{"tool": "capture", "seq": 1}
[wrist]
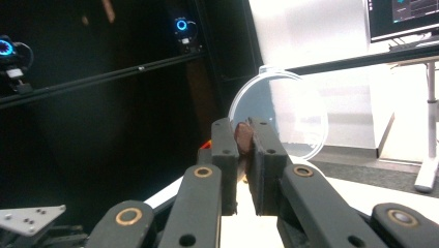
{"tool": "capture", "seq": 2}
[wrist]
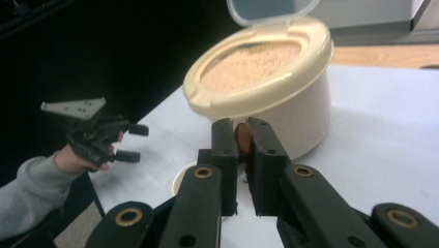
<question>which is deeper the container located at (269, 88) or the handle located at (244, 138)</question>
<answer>the container</answer>
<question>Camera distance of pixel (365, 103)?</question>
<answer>0.35 metres</answer>
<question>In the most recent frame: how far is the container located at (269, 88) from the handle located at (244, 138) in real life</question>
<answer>0.14 metres</answer>
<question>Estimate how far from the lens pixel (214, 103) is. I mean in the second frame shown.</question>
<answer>0.25 metres</answer>
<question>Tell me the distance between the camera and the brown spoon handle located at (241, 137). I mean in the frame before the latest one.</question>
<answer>0.10 metres</answer>
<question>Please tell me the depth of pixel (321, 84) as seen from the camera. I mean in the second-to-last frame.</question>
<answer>1.67 metres</answer>
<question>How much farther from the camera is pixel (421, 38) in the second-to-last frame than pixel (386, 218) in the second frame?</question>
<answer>1.24 metres</answer>
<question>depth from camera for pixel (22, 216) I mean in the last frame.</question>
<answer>0.41 metres</answer>
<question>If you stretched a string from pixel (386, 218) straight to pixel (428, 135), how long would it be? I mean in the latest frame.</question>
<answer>0.30 metres</answer>
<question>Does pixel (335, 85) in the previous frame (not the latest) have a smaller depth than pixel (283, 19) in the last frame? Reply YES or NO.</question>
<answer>NO</answer>
